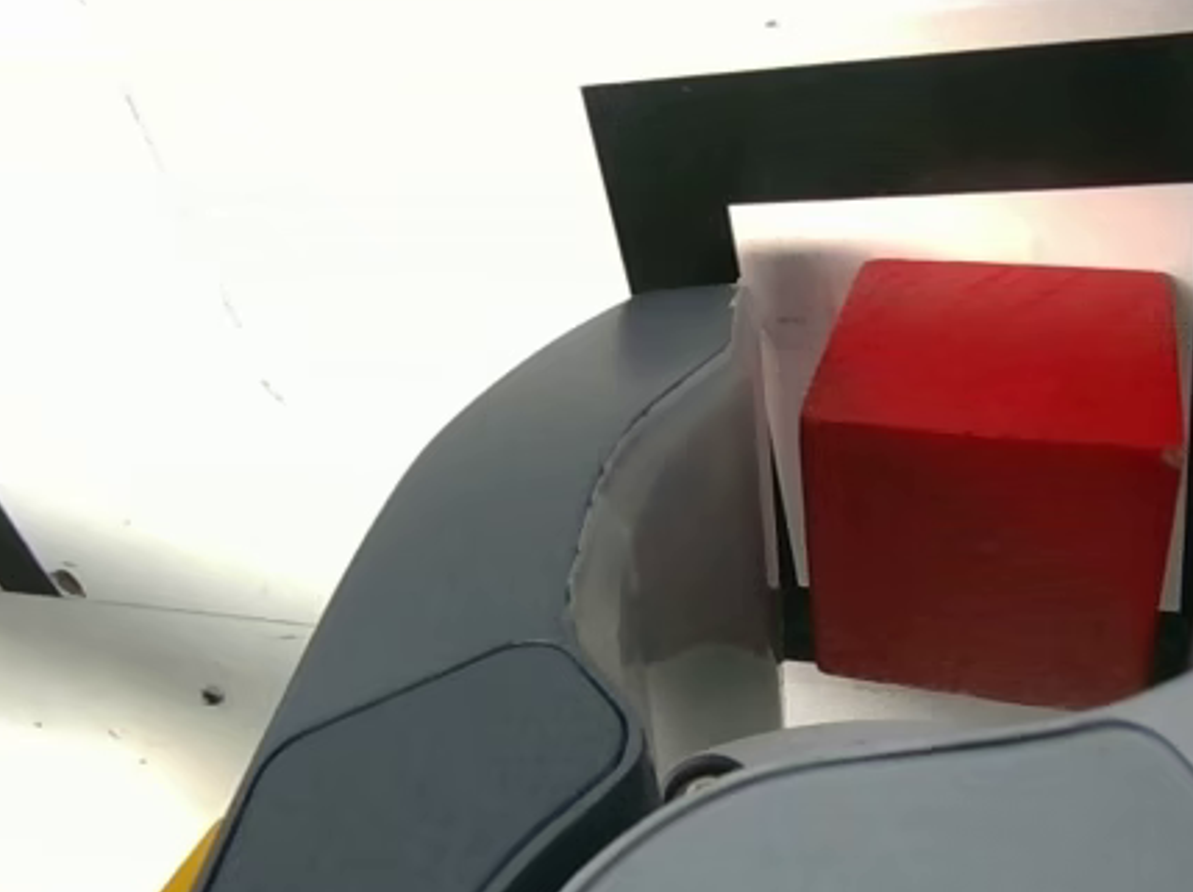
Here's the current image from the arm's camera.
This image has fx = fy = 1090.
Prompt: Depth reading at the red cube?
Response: Roughly 12 centimeters from the viewpoint.

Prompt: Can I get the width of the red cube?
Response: 4 centimeters wide.

